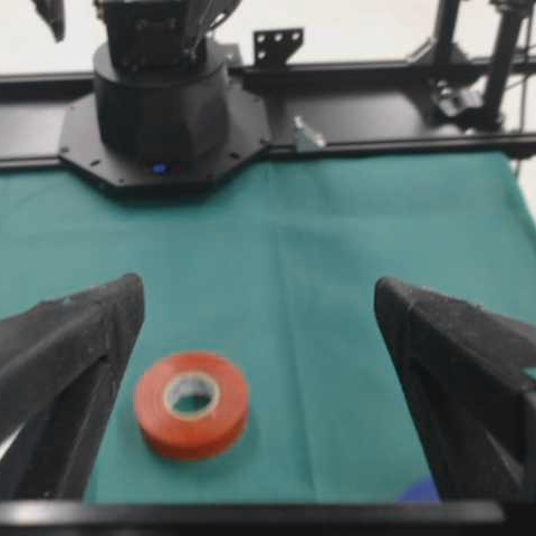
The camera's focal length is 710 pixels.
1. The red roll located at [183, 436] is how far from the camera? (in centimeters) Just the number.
45.3
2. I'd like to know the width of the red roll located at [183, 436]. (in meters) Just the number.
0.075
